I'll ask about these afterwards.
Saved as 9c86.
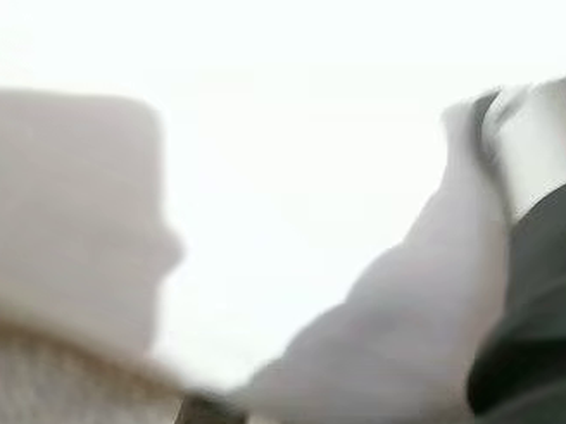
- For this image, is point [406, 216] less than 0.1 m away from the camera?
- no
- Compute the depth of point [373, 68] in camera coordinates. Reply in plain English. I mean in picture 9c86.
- The distance between the camera and point [373, 68] comes out to 0.178 m.
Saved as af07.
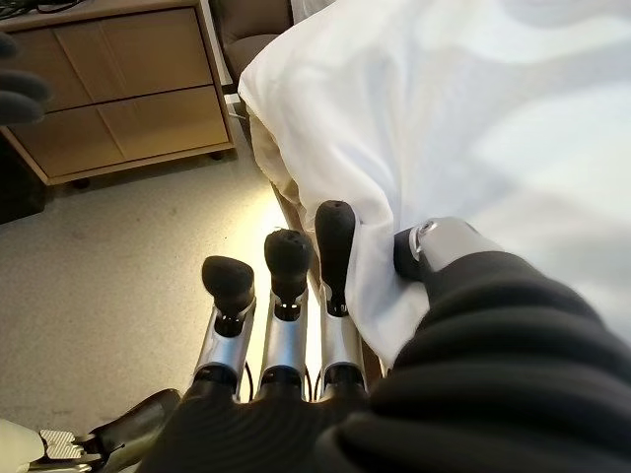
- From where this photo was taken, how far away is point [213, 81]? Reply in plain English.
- Point [213, 81] appears at a camera distance of 0.763 m.
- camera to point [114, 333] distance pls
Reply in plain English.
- Relative to the camera, point [114, 333] sits at a depth of 0.560 m.
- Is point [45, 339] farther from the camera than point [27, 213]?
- no
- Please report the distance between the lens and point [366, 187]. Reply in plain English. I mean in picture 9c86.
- From the lens, point [366, 187] is about 0.185 m away.
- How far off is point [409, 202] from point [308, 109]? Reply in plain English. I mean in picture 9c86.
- The segment joining point [308, 109] and point [409, 202] has a length of 0.050 m.
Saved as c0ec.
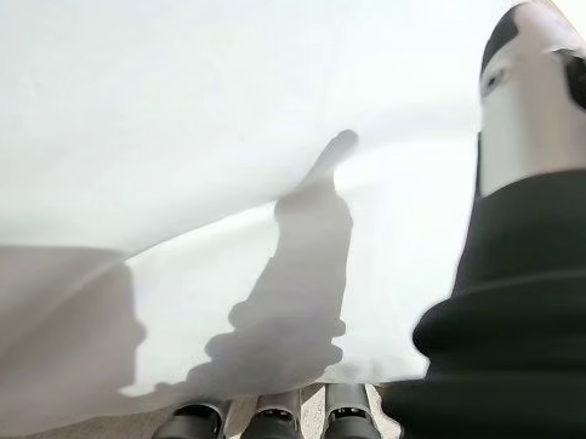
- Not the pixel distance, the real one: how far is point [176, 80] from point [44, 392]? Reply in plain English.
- The Euclidean distance from point [176, 80] to point [44, 392] measures 0.134 m.
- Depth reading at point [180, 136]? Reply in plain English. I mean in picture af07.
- The depth of point [180, 136] is 0.832 m.
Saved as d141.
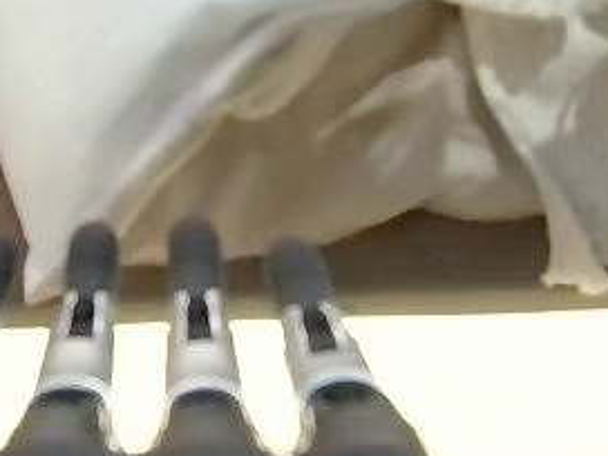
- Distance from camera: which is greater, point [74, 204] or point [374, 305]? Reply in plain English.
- Between point [374, 305] and point [74, 204], the one that lies farther from the camera is point [374, 305].
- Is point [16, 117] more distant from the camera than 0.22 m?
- yes
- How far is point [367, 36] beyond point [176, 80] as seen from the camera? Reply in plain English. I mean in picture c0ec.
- The distance from the camera to point [367, 36] exceeds that to point [176, 80] by 0.072 m.
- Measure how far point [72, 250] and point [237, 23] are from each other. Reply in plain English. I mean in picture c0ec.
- The vector from point [72, 250] to point [237, 23] has a length of 0.135 m.
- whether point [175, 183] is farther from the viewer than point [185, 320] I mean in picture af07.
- yes
